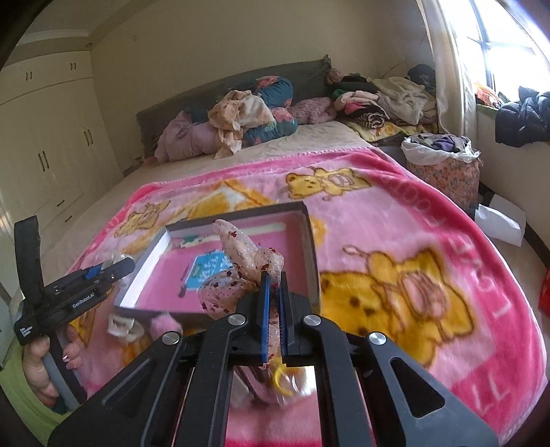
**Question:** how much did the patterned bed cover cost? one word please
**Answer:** unknown

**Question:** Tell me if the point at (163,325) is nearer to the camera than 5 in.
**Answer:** No

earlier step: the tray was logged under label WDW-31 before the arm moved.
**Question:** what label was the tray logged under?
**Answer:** it was logged under WDW-31.

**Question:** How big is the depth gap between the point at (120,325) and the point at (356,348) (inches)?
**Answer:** 6.2

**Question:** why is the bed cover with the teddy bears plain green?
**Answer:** it isn't green, it's mostly pink with yellow bears on it.

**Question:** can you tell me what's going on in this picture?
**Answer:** a black gripper is over a bed with a pink bear-print cover, where a dark-rimmed tray holds some crumpled spotted fabric, with piles of clothes and pillows further back.

